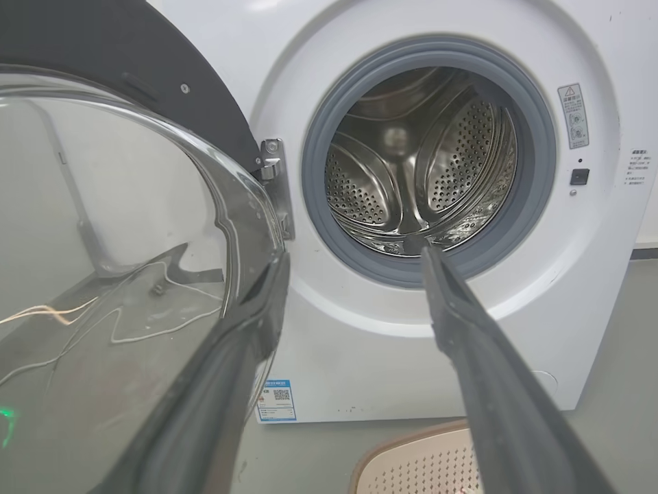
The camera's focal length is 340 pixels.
From where this photo was taken, how far away is the point at (554, 245)? A rough figure will do. 47 centimeters
Let me know the depth of the point at (588, 389). A rough figure will do. 66 centimeters
How far apart, point to point, are the point at (588, 389) and the point at (371, 41)? A rough figure will do. 79 centimeters
